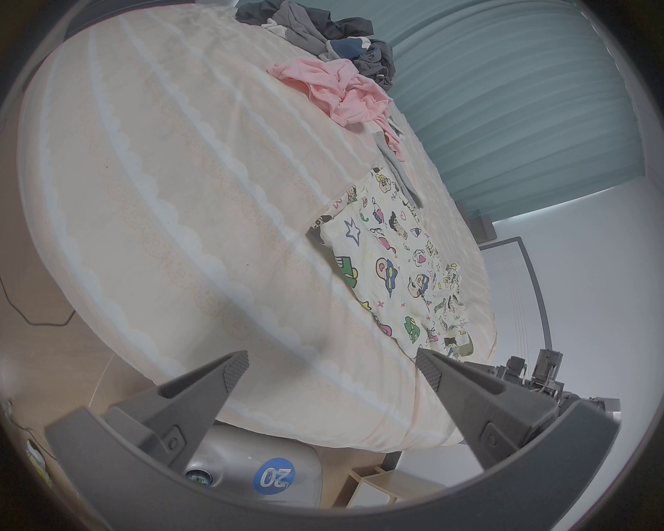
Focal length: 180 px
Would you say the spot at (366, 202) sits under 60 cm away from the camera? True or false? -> true
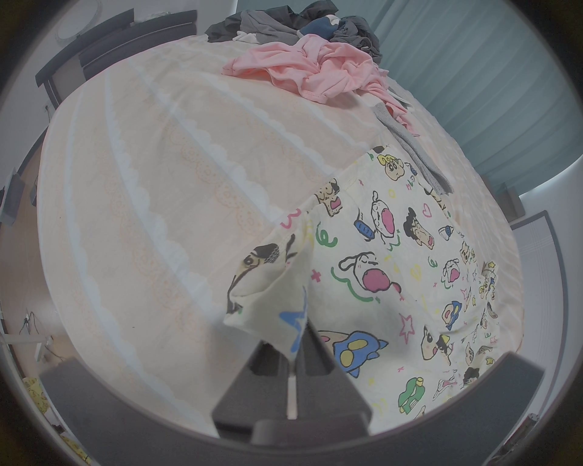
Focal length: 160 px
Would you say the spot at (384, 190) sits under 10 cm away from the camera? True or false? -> false
